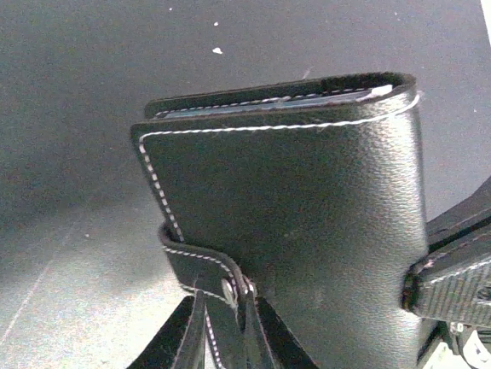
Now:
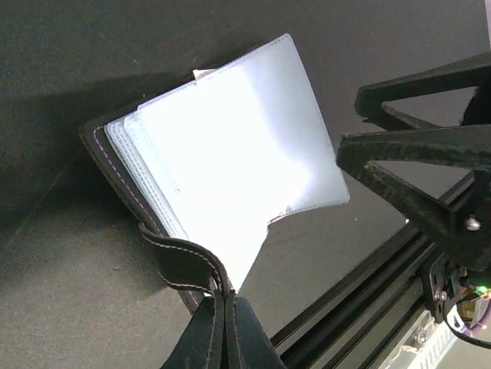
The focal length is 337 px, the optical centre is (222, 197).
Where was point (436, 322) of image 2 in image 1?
[453, 354]
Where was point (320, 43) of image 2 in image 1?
hidden
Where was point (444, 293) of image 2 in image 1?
[461, 323]
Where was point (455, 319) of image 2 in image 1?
[476, 347]
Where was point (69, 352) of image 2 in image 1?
out of view
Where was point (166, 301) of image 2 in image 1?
out of view
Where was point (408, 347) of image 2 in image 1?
out of view
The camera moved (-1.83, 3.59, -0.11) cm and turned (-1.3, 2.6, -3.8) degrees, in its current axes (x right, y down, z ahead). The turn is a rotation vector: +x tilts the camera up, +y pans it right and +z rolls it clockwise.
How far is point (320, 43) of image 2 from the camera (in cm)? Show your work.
Match in image 1: hidden, so can't triangulate
Depth by eye: about 25.9 cm
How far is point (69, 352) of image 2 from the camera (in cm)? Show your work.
Match in image 1: out of view, so can't triangulate
Depth by eye: about 14.9 cm
